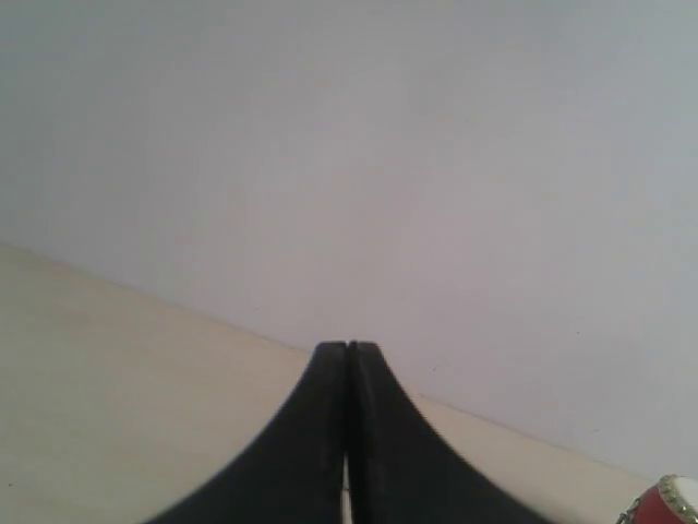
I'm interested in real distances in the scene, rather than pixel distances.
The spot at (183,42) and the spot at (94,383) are 37 centimeters apart.
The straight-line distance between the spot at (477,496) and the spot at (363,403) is 3 centimeters.
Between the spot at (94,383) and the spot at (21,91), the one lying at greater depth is the spot at (21,91).
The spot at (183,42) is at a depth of 61 centimeters.
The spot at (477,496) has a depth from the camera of 6 centimeters.
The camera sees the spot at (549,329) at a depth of 71 centimeters.
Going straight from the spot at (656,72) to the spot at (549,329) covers 33 centimeters.
